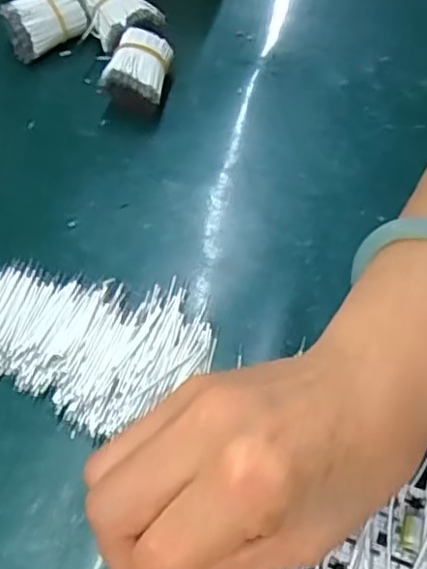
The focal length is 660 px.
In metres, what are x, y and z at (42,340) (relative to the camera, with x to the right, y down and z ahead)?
(-0.081, 0.026, 0.314)

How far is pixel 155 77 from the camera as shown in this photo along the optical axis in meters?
0.40

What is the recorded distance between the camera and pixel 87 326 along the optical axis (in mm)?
316

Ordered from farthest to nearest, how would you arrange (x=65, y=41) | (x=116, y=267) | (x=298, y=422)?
(x=65, y=41), (x=116, y=267), (x=298, y=422)

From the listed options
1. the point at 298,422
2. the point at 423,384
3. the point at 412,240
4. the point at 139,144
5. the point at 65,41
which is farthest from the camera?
the point at 65,41

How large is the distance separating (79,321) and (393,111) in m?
0.24

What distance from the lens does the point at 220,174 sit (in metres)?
0.39

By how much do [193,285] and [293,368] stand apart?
0.10m

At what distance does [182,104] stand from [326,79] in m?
0.10

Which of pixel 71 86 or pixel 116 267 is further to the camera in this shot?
pixel 71 86

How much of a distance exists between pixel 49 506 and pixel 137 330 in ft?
0.28

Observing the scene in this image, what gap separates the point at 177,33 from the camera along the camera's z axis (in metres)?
0.45

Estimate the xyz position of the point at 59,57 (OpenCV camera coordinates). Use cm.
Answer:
(-10.6, -15.6, 44.0)

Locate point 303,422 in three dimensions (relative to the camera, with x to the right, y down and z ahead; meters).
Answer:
(0.029, 0.044, 0.217)

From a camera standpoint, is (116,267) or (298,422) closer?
(298,422)

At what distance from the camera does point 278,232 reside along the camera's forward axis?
360 millimetres

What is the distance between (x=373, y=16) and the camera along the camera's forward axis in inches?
18.72

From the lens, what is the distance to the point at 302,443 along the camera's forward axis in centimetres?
21.1

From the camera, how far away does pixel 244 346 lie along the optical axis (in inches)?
12.67

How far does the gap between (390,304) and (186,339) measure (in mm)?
102

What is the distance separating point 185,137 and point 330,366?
209 mm

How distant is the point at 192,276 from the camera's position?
0.34 m

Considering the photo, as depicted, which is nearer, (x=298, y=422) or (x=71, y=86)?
(x=298, y=422)
